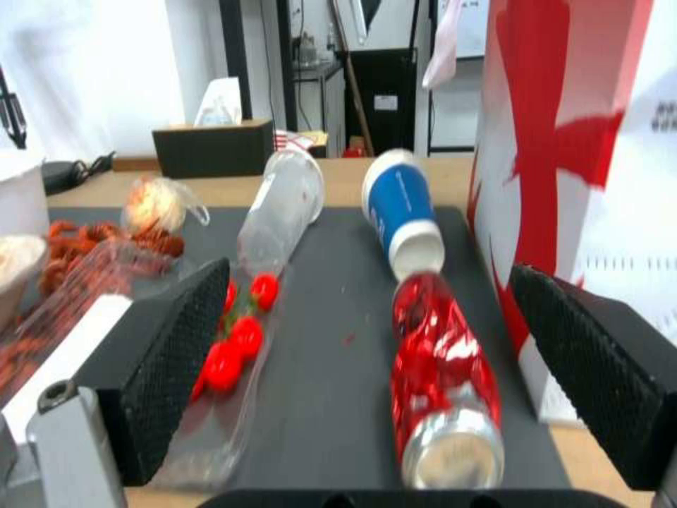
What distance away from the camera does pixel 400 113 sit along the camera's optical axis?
2.747 m

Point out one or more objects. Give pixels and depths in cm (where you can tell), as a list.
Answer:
- clear plastic cup (282,209)
- takeout bag (584,141): 19.0 cm
- tipped blue cup (401,212): 38.3 cm
- crushed red can (444,366): 23.1 cm

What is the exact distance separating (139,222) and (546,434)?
515 millimetres

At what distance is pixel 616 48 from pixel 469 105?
277.5 cm

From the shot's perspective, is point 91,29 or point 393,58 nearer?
point 91,29

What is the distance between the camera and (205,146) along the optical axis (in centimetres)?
71.0

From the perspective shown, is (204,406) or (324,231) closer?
(204,406)

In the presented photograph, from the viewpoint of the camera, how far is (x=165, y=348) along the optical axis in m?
0.079

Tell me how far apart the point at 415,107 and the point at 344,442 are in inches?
108.17

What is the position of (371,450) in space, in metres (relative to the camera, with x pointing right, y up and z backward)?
(0.022, -0.101, -0.235)

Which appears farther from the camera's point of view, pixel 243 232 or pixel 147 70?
pixel 147 70

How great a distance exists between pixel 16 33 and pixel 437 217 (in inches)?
38.78

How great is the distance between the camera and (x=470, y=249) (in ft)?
1.442

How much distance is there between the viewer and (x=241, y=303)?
1.132ft

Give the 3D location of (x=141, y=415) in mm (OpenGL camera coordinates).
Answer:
(-41, -25, -70)

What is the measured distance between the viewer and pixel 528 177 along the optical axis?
0.820 feet

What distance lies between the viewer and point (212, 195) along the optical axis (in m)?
0.650

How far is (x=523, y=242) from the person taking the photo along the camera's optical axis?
261mm
